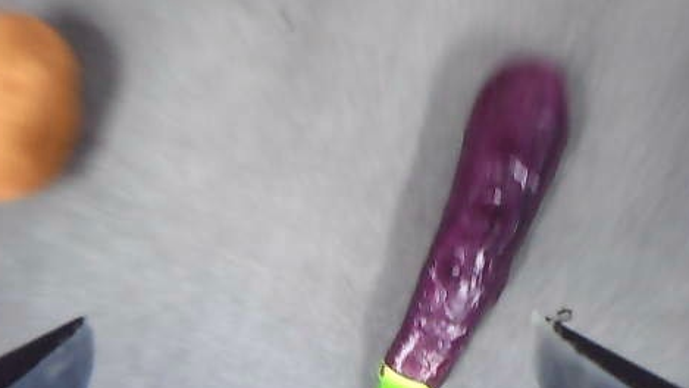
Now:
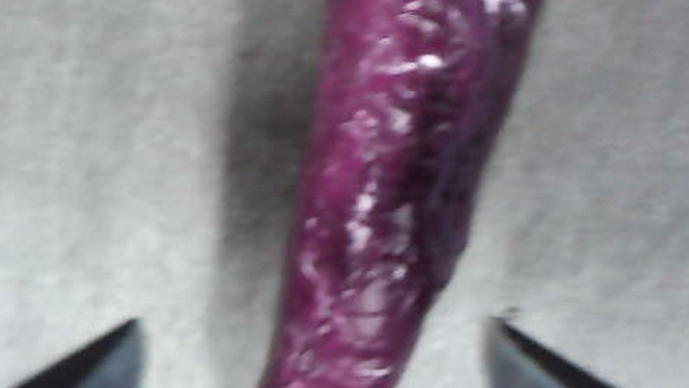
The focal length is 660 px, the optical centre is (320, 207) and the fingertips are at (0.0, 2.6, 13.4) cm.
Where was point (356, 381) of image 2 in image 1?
[447, 336]
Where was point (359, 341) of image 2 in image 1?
[451, 315]
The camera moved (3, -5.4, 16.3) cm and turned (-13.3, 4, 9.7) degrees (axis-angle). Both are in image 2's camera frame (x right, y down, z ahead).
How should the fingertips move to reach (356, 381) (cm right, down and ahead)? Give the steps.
Match in image 1: (447, 336)
Lens distortion: small
Without the rotation = (447, 336) rotated by (13.3, -4, -9.7) degrees = (405, 163)
Parallax in y = 163 - 381 = -218 px
Pixels from centre = 163 - 207 = -44 px
Depth = (focal length * move down - pixels from centre * move ahead) / parallax = (660 * (-5.4) - (-44) * 16.3) / (-218) = (-3564 - (-717.2)) / (-218) = -2846.8 / (-218) = 13.1 cm
Right of the camera = (x - centre x) * depth / focal length = (356 - 320) * 13.1 / 660 = 0.7 cm
Down from the camera = (y - centre y) * depth / focal length = (381 - 207) * 13.1 / 660 = 3.5 cm
From the fingertips = (right, down, depth) - fingertips = (0.7, 3.5, 13.1) - (0.0, 2.6, 13.4) = (0.7, 0.9, -0.3) cm
Would closing now pinch that exact spot? yes
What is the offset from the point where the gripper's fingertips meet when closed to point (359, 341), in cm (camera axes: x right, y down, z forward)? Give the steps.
Match in image 1: (451, 315)
Lens distortion: small
Without the rotation = (451, 315) rotated by (13.3, -4, -9.7) degrees = (406, 142)
Parallax in y = 142 - 341 = -199 px
Pixels from centre = 142 - 207 = -65 px
Depth = (focal length * move down - pixels from centre * move ahead) / parallax = (660 * (-5.4) - (-65) * 16.3) / (-199) = (-3564 - (-1059.5)) / (-199) = -2504.5 / (-199) = 12.6 cm
Right of the camera = (x - centre x) * depth / focal length = (359 - 320) * 12.6 / 660 = 0.7 cm
Down from the camera = (y - centre y) * depth / focal length = (341 - 207) * 12.6 / 660 = 2.6 cm
From the fingertips = (right, down, depth) - fingertips = (0.7, 2.6, 12.6) - (0.0, 2.6, 13.4) = (0.7, 0.0, -0.8) cm
Would closing now pinch that exact spot? yes
